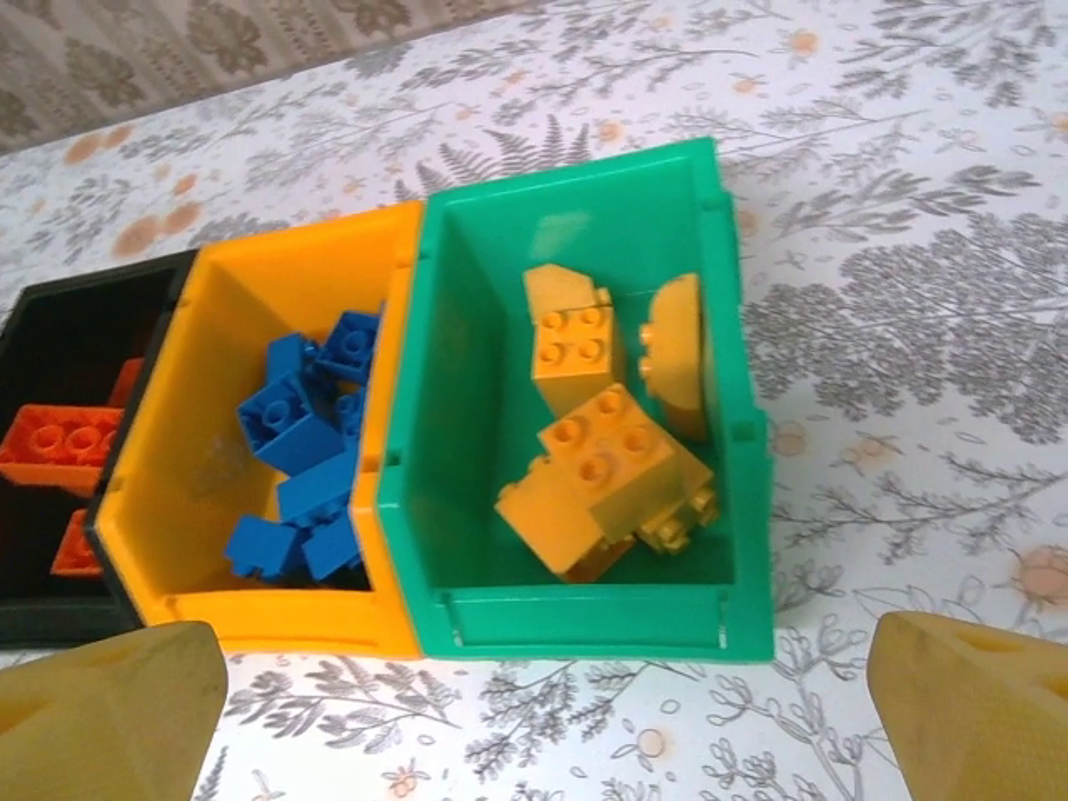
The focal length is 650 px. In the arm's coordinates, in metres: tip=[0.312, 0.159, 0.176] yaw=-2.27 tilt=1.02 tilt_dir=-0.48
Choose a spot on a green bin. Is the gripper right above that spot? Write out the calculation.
Green bin: at (584, 628)
Going straight down, the gripper lands at: (695, 731)
Gap right in the picture ≈ -0.027 m
Gap up in the picture ≈ 0.029 m
Picture right, in the arm's axes = (cos(yaw), sin(yaw)) = (cos(-2.27), sin(-2.27)) = (-0.644, -0.765)
Picture up, in the arm's axes = (-sin(yaw), cos(yaw)) = (0.765, -0.644)
Move = gap right × picture right + gap up × picture up = -0.027 × (-0.644, -0.765) + 0.029 × (0.765, -0.644) = (0.040, 0.002) m
New position = tip + move = (0.312, 0.159) + (0.040, 0.002) = (0.352, 0.161) m
Length of the move = √(0.040² + 0.002²) = 0.040 m
Lined up (within 0.02 m)? 0.040 ≥ 0.02, so no
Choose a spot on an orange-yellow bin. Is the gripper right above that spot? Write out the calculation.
Orange-yellow bin: at (249, 609)
Going straight down, the gripper lands at: (695, 731)
Gap right in the picture ≈ -0.157 m
Gap up in the picture ≈ 0.044 m
Picture right, in the arm's axes = (cos(yaw), sin(yaw)) = (cos(-2.27), sin(-2.27)) = (-0.644, -0.765)
Picture up, in the arm's axes = (-sin(yaw), cos(yaw)) = (0.765, -0.644)
Move = gap right × picture right + gap up × picture up = -0.157 × (-0.644, -0.765) + 0.044 × (0.765, -0.644) = (0.135, 0.092) m
New position = tip + move = (0.312, 0.159) + (0.135, 0.092) = (0.447, 0.251) m
Length of the move = √(0.135² + 0.092²) = 0.163 m
Lined up (within 0.02 m)? 0.163 ≥ 0.02, so no
